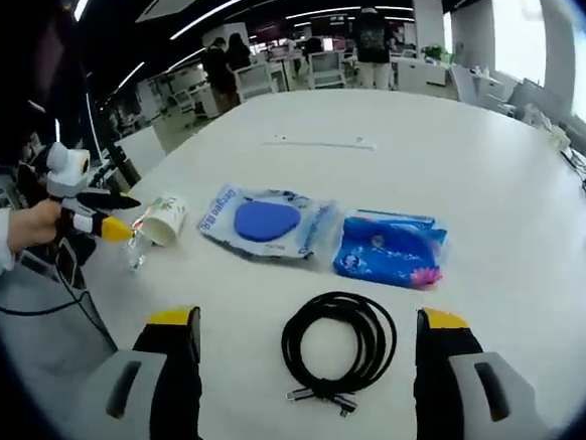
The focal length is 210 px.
> Estimate how far point [319, 317] lies from the packet at [266, 220] in the physical scene. Answer in a sentence.
The straight-line distance between the packet at [266, 220] and point [319, 317] is 166 mm.
> Can you tell me which is farther away, the packet at [266, 220] or the blue wipes pack at [391, 246]? Answer in a sentence.
Comparing the blue wipes pack at [391, 246] and the packet at [266, 220], the more distant object is the packet.
> Given point [434, 85] and point [445, 299], return the one closer to the camera. Answer in a sentence.
For point [434, 85] versus point [445, 299], closer to the camera is point [445, 299].
> Which is further into the scene, point [433, 149] or point [291, 321]? Answer in a sentence.
Of point [433, 149] and point [291, 321], the more remote from the camera is point [433, 149].
